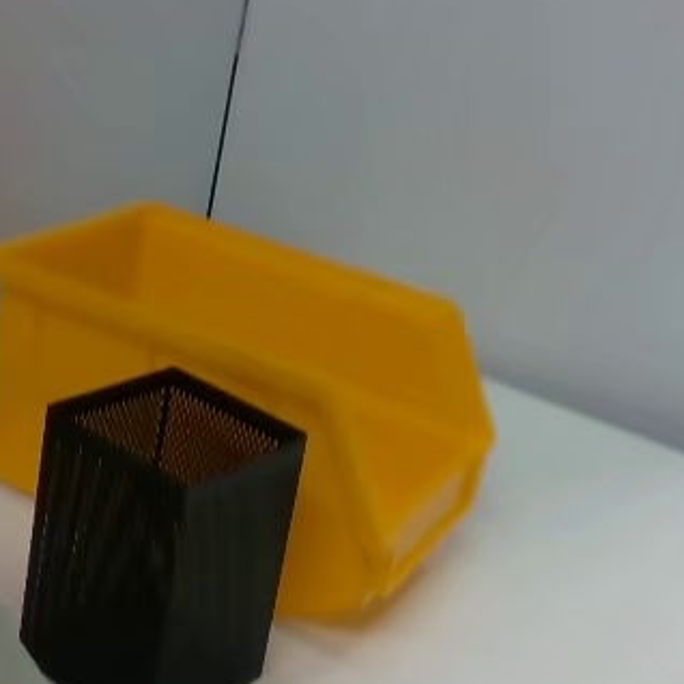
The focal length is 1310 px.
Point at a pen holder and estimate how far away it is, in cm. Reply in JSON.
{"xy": [168, 480], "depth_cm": 43.9}
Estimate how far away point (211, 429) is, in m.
0.513
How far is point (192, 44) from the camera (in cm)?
83.1
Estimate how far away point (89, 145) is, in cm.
76.1
